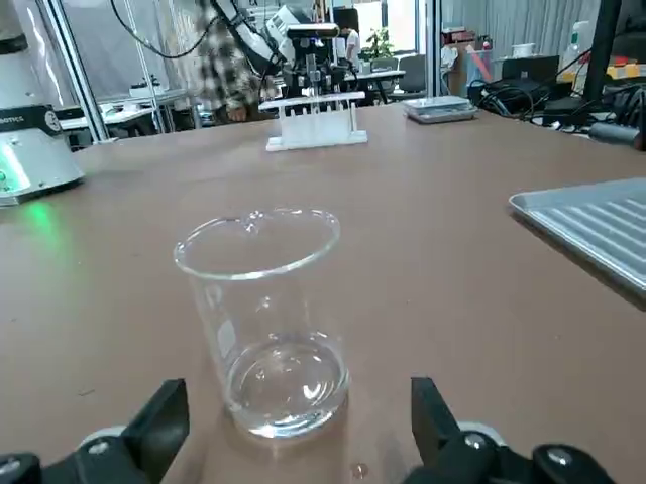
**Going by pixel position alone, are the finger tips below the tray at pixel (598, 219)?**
Yes.

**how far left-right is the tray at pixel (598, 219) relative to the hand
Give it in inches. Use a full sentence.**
Centering the tool tip on the tray at pixel (598, 219) calls for a sideways translation of 10.7 inches right.

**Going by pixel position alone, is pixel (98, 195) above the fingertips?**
Yes.

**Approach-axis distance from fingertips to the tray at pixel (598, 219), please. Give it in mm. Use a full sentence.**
Depth-wise, along the approach, the tray at pixel (598, 219) lies in front of the fingers by 229 millimetres.

